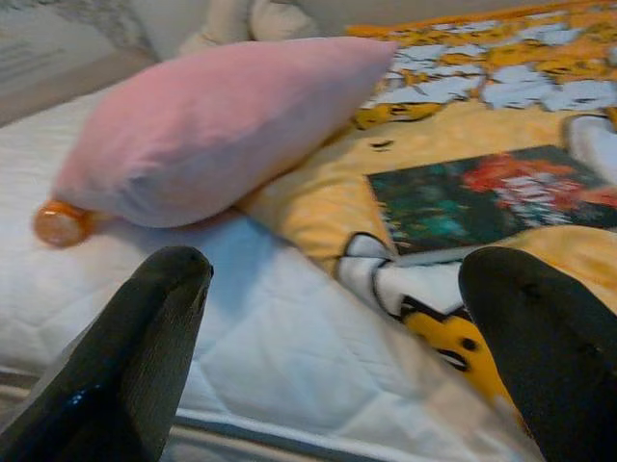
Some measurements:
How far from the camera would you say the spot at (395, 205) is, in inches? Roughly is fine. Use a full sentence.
Seen from the camera, the spot at (395, 205) lies at a depth of 14 in.
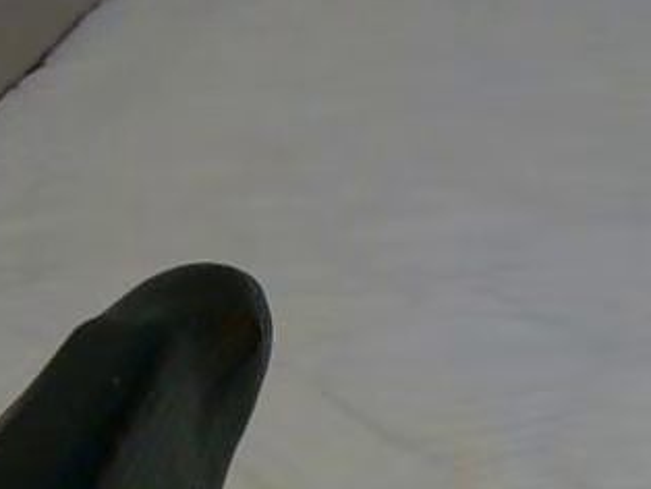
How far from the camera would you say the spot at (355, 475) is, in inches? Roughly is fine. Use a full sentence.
Seen from the camera, the spot at (355, 475) lies at a depth of 14 in.
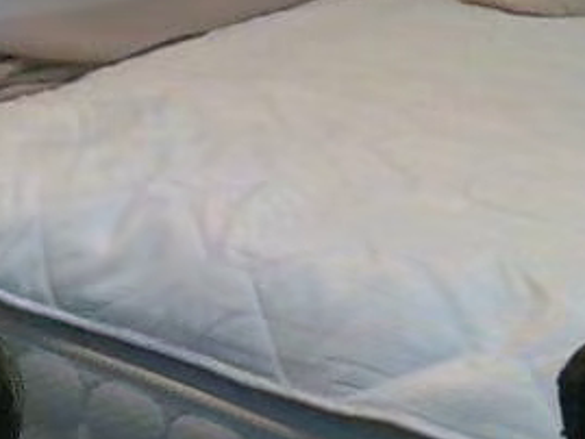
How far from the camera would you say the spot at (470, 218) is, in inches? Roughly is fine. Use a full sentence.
Seen from the camera, the spot at (470, 218) lies at a depth of 26 in.
